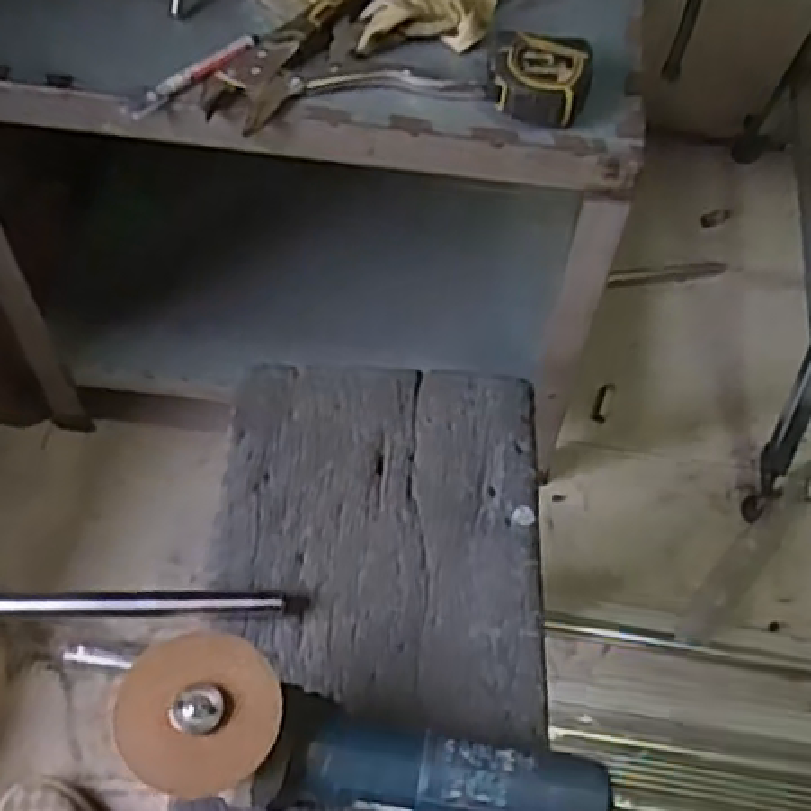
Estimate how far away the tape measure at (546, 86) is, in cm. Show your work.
Endpoints: (489, 78), (591, 78)
True size ≈ 8.1 cm
Size in pixels = 591 - 489 = 102 px
Focal length ≈ 1000 px
Distance = focal length * true size / size in pixels = 1000 * 8.1 / 102 = 79.4 cm
